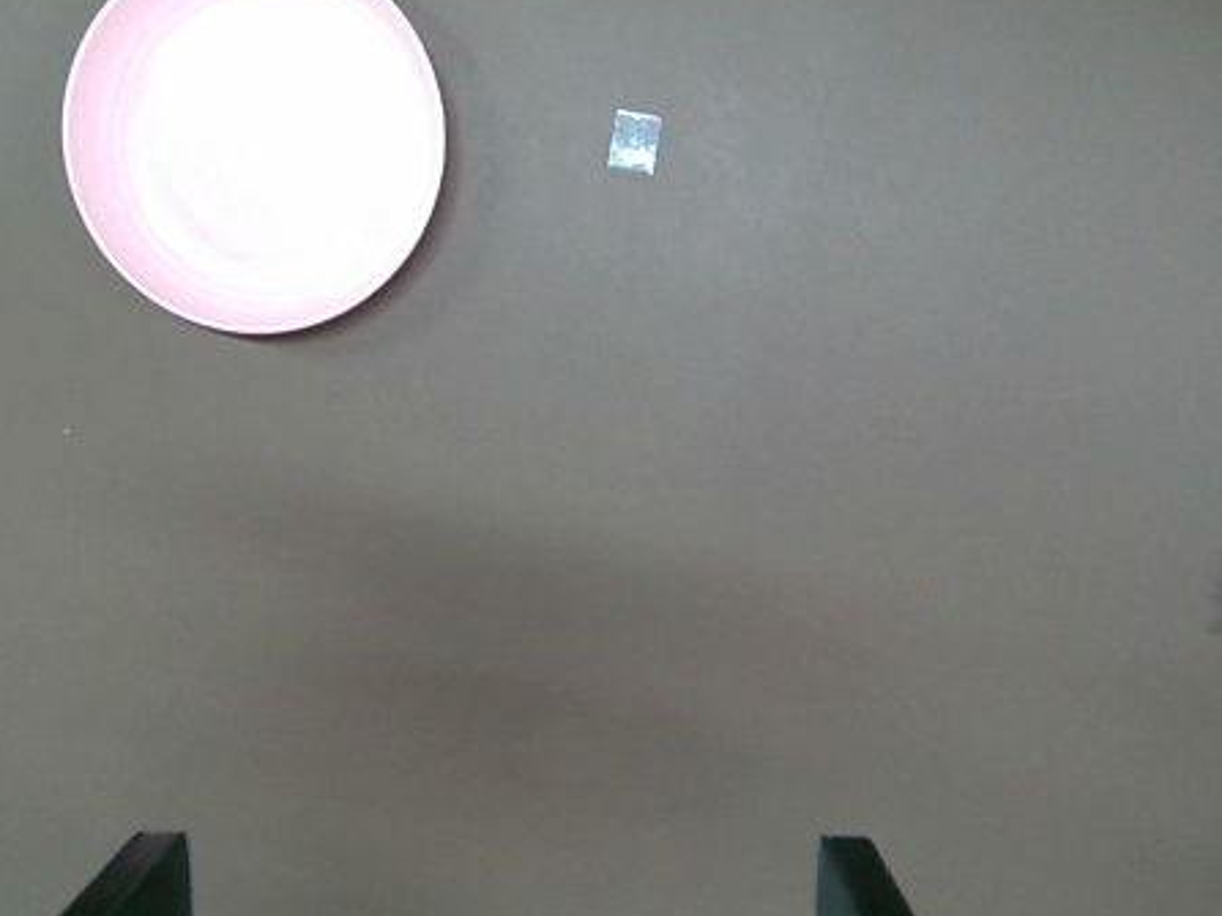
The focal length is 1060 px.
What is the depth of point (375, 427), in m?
0.577
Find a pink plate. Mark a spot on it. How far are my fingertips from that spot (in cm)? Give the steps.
Where the fingertips would meet: pixel (507, 858), depth ≈ 16.4 cm
Pink plate: pixel (252, 110), depth ≈ 55.4 cm
Ahead = object depth − fingertip depth = 55.4 − 16.4 = 39.0 cm
Right of the fingertips ≈ -15.9 cm
Down from the fingertips ≈ -24.4 cm
Straight-line distance = √(ahead² + right² + down²) = √(39.0² + (-15.9)² + (-24.4)²) = 48.7 cm
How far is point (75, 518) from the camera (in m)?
0.591
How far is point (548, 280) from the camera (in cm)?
56.4
